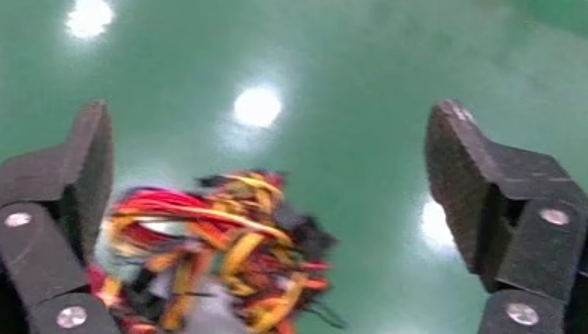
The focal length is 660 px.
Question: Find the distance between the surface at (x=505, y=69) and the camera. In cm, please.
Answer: 281.5cm

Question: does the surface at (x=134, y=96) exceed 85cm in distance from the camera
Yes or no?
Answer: yes

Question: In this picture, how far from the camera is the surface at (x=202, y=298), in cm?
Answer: 38.1cm

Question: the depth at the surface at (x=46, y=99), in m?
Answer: 1.752m

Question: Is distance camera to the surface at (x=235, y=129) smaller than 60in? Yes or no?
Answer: no

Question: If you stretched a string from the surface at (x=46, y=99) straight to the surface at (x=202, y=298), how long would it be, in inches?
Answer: 60.3in

